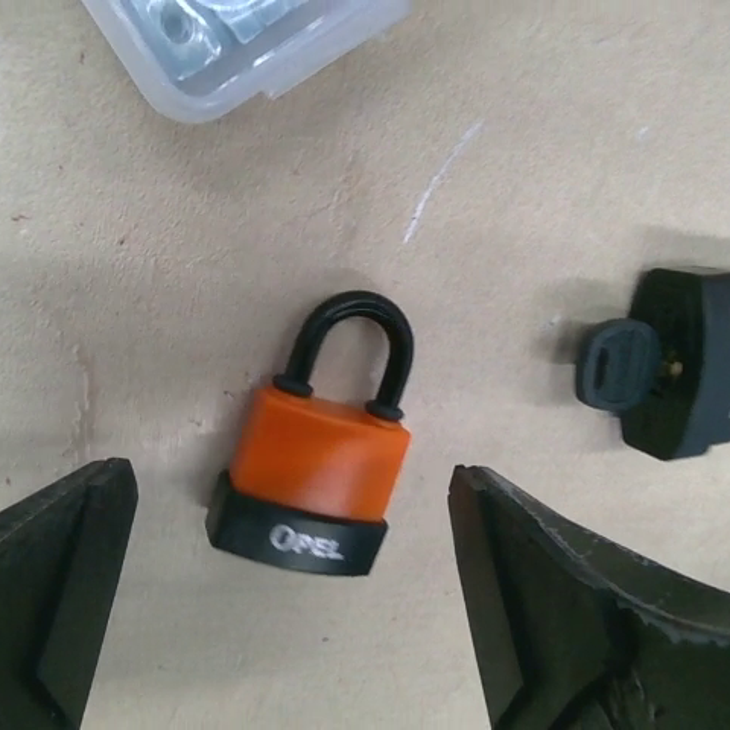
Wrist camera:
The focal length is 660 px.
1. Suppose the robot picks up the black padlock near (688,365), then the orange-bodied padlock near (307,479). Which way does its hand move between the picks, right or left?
Left.
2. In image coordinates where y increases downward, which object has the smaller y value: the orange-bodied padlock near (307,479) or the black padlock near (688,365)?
The black padlock.
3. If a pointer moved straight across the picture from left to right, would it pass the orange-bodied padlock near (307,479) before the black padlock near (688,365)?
Yes.
